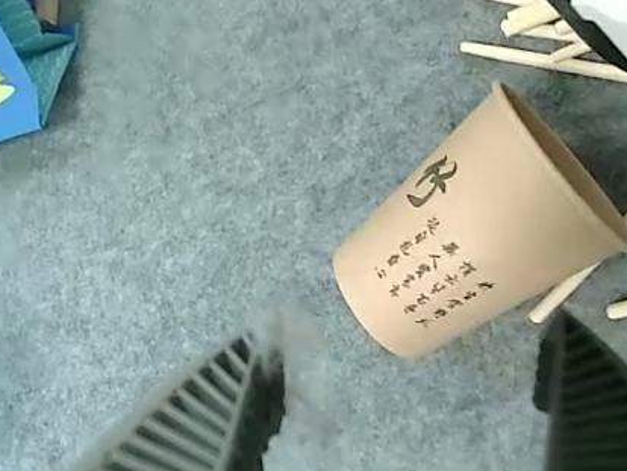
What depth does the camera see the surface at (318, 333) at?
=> About 31.1 centimetres.
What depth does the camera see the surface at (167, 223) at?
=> About 37.2 centimetres.
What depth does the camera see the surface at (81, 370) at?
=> About 38.1 centimetres.
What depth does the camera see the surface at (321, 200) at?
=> About 32.4 centimetres.
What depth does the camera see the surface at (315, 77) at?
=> About 34.2 centimetres.
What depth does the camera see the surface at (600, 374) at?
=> About 10.7 centimetres.
